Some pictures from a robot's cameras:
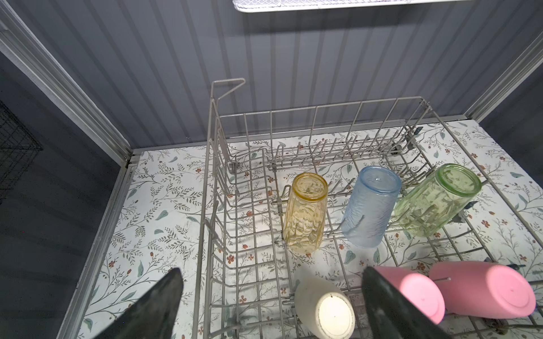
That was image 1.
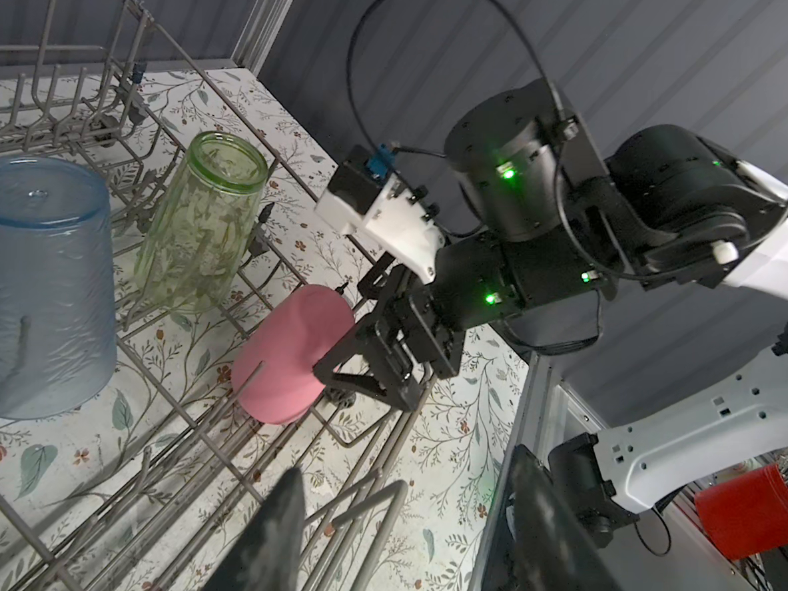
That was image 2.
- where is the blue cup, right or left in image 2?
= left
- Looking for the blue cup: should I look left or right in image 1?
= right
